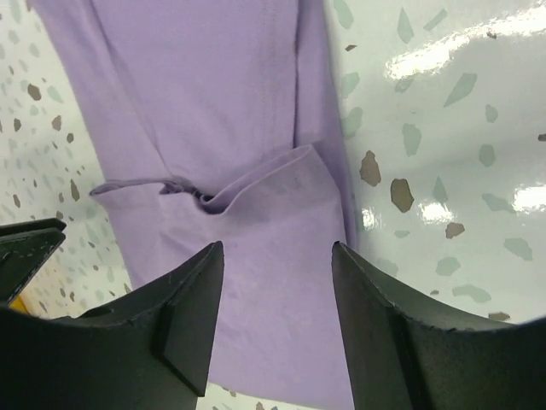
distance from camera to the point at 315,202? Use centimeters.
Somewhere near 21.4 cm.

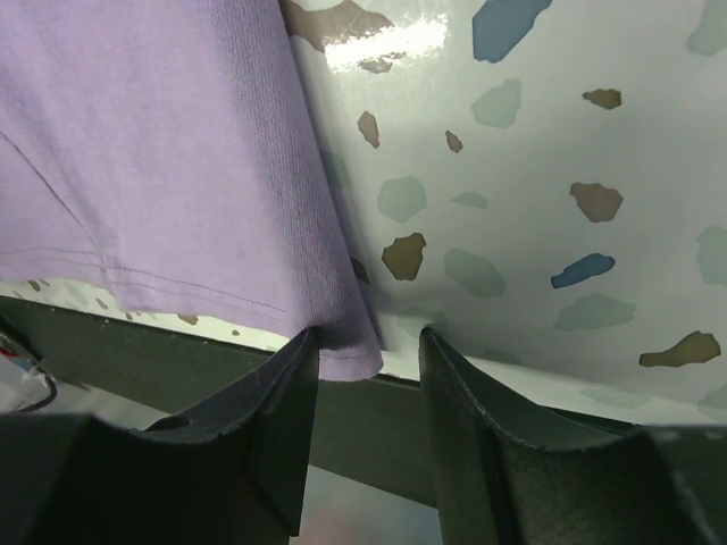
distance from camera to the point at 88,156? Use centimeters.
Somewhere near 15.3 cm.

